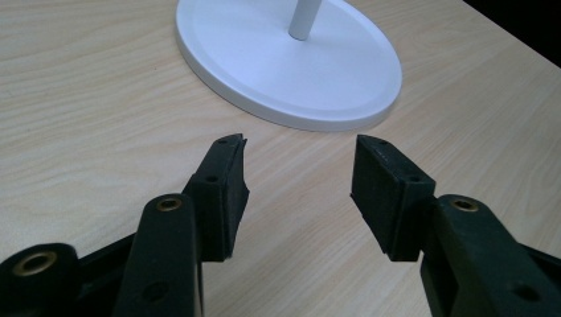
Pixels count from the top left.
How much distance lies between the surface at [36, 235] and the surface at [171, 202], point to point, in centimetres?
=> ~10.2 centimetres
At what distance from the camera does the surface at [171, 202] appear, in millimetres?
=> The camera is 75 millimetres from the surface at [171, 202].
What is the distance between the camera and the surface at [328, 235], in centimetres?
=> It's 17.0 centimetres away.
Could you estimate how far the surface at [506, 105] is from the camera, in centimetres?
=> About 32.2 centimetres.
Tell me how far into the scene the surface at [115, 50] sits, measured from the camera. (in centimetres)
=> Maybe 20.6 centimetres.
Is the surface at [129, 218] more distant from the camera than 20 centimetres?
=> Nope.
